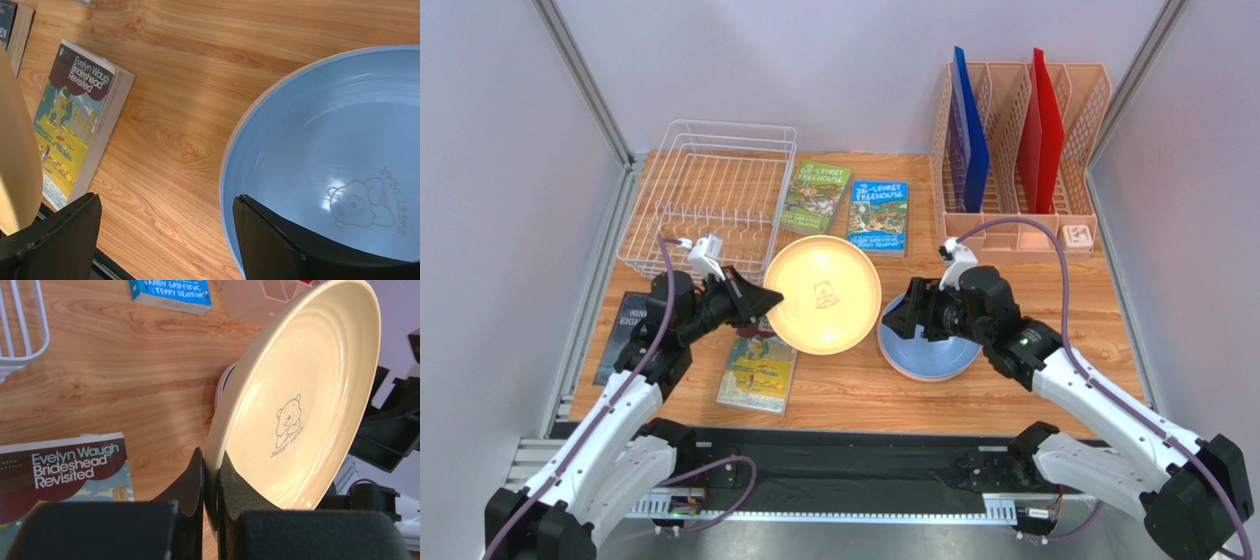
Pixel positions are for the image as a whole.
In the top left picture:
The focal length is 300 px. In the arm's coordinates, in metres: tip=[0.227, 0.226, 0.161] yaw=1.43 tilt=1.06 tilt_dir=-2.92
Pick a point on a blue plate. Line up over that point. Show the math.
Blue plate: pixel (347, 125)
Spot straight below the gripper: (254, 194)
Gap right in the picture ≈ 0.078 m
Gap up in the picture ≈ 0.050 m
Picture right, in the arm's axes = (cos(yaw), sin(yaw)) = (cos(1.43), sin(1.43)) = (0.140, 0.990)
Picture up, in the arm's axes = (-sin(yaw), cos(yaw)) = (-0.990, 0.140)
Move = gap right × picture right + gap up × picture up = 0.078 × (0.140, 0.990) + 0.050 × (-0.990, 0.140) = (-0.039, 0.084) m
New position = tip + move = (0.227, 0.226) + (-0.039, 0.084) = (0.188, 0.310) m
Length of the move = √((-0.039)² + 0.084²) = 0.093 m
Lined up before the move (within 0.02 m)? 0.093 ≥ 0.02, so no
